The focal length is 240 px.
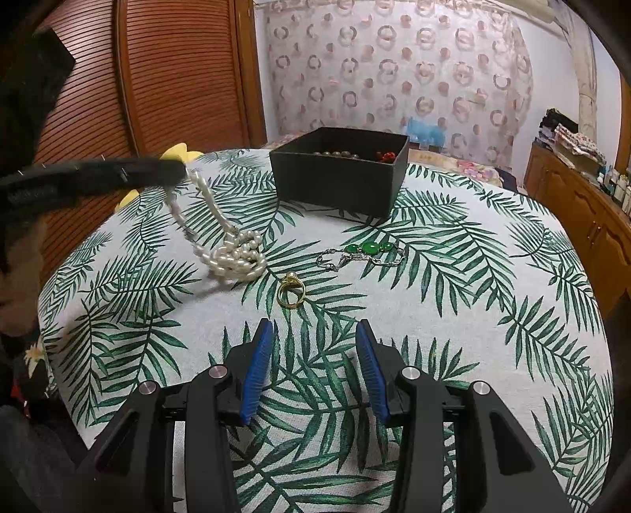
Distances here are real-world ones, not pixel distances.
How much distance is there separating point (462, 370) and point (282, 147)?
261 millimetres

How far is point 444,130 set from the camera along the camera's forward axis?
155.6 cm

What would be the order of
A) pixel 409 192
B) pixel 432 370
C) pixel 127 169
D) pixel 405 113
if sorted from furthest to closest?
pixel 405 113 > pixel 409 192 > pixel 432 370 > pixel 127 169

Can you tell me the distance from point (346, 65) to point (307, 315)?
2194mm

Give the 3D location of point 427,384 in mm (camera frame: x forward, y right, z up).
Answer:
(69, 38, -40)

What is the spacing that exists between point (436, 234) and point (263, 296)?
163mm

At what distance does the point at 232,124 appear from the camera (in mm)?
1159

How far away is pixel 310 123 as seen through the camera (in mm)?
2007

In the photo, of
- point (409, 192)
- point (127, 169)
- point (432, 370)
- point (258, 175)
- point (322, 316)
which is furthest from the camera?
point (258, 175)

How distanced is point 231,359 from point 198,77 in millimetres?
1319

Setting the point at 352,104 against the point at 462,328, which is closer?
the point at 462,328

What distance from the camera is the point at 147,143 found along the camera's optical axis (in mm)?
742

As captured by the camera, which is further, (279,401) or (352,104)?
(352,104)

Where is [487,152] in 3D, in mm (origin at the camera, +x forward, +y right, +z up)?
(1446, 1414, 930)

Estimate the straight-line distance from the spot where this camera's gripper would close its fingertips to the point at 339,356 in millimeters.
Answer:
21

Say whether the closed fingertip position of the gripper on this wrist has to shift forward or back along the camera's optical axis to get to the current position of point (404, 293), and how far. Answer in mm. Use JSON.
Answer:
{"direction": "forward", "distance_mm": 32}

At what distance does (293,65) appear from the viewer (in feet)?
5.375

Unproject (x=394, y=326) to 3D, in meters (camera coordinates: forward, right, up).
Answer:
(0.143, 0.050, -0.038)

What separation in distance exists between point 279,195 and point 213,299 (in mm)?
146

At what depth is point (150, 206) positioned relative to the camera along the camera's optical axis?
12.08 inches

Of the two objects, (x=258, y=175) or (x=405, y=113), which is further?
(x=405, y=113)

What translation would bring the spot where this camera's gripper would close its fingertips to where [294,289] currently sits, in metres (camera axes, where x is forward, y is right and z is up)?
(0.043, -0.015, 0.020)

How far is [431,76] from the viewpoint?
1.307 metres

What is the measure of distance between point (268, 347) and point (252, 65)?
2500 millimetres

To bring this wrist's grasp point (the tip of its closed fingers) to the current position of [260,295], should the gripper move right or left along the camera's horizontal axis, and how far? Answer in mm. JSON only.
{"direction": "left", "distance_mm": 39}

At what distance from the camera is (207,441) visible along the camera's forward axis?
0.048m

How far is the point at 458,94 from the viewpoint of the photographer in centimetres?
129.6
